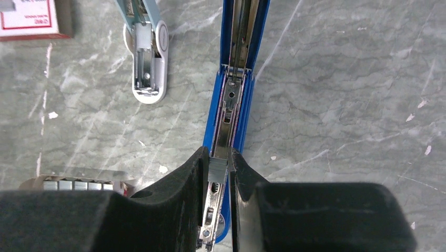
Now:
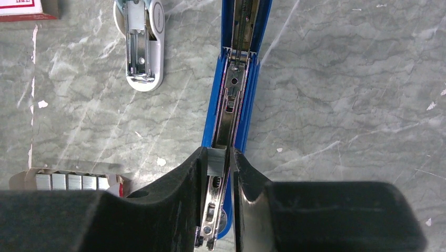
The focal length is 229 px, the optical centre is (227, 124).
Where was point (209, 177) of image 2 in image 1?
[208, 182]
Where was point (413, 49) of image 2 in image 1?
[391, 67]
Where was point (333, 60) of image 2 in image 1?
[320, 76]
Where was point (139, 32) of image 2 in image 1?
[145, 50]
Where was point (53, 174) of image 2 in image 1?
[60, 181]
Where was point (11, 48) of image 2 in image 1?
[27, 64]
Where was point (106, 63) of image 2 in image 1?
[114, 78]
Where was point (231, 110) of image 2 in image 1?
[228, 121]
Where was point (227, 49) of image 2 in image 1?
[225, 66]
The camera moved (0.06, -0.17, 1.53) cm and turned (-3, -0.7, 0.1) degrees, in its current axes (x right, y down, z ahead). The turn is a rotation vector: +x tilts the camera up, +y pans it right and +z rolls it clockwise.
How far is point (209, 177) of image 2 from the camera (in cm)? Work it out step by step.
In image 1: (208, 182)
Lens distortion: small
Corrected for the turn = (208, 182) rotated by (3, 0.7, -0.1) degrees = (211, 169)
Disparity in y = 169 - 177 = -8 px, too small to triangulate
Depth: about 15.9 cm
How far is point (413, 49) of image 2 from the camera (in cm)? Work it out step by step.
In image 1: (391, 67)
Lens distortion: small
Corrected for the turn = (391, 67) rotated by (3, 0.7, -0.1) degrees = (398, 53)
Disparity in x = 398 - 413 = -15 px
Pixels from centre = 398 - 227 = 171 px
Depth = (focal length * move right - pixels from centre * move ahead) / disparity = (229 * 0.06 - 171 * 1.53) / (-15) = (13.74 - 261.63) / (-15) = -247.89 / (-15) = 16.5 cm
